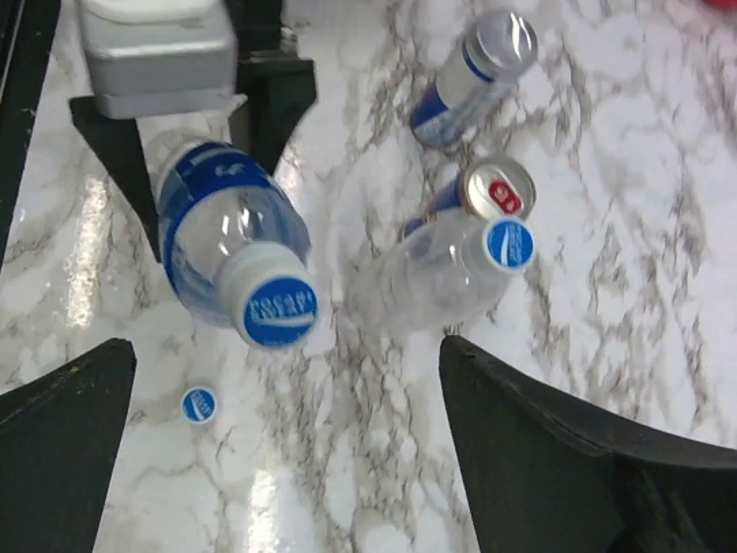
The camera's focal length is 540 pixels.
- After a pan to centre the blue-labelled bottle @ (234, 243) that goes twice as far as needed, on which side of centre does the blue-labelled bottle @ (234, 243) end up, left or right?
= right
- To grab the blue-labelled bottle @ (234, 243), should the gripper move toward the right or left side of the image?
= left
